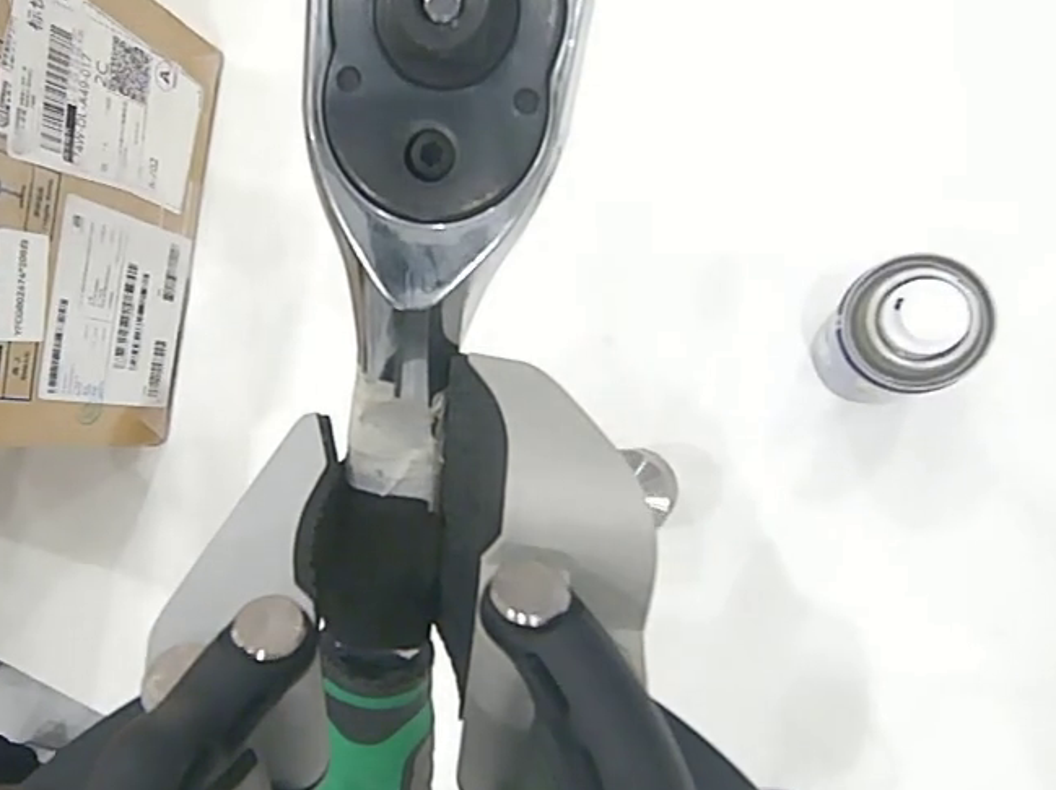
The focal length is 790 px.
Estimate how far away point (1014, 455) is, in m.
0.31
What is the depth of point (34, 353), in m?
0.37
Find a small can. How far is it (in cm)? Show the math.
Location: (912, 327)
Endpoints: (888, 260), (915, 394)
Size in the image = sqrt((915 - 888)^2 + (394 - 260)^2) = 137 px
Actual size: about 4.3 cm
Distance = focal length * actual size / size in the image = 790 * 4.3 / 137 = 24.8 cm
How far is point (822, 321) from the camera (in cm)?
33.8
